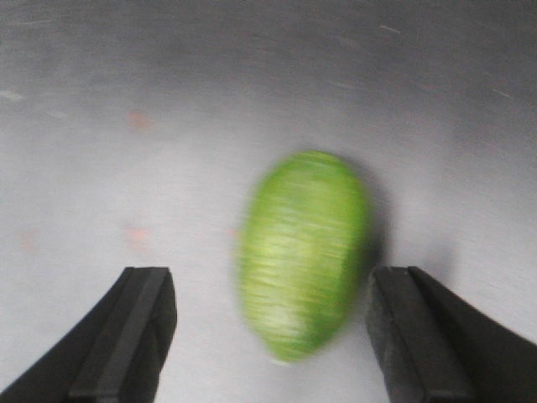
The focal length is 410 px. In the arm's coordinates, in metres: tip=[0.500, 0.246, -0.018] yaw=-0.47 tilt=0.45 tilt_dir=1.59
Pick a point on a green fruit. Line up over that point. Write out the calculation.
Green fruit: at (304, 234)
Going straight down, the gripper lands at: (282, 274)
Gap right in the image ≈ 0.007 m
Gap up in the image ≈ 0.015 m
Image right, in the arm's axes = (cos(yaw), sin(yaw)) = (cos(-0.47), sin(-0.47)) = (0.892, -0.453)
Image up, in the arm's axes = (-sin(yaw), cos(yaw)) = (0.453, 0.892)
Move = gap right · image right + gap up · image up = 0.007 · (0.892, -0.453) + 0.015 · (0.453, 0.892) = (0.013, 0.010) m
New position = tip + move = (0.500, 0.246) + (0.013, 0.010) = (0.513, 0.256) m
Distance to move = √(0.013² + 0.010²) = 0.016 m
Lined up to begin with (within 0.02 m)? 0.016 < 0.02, so yes
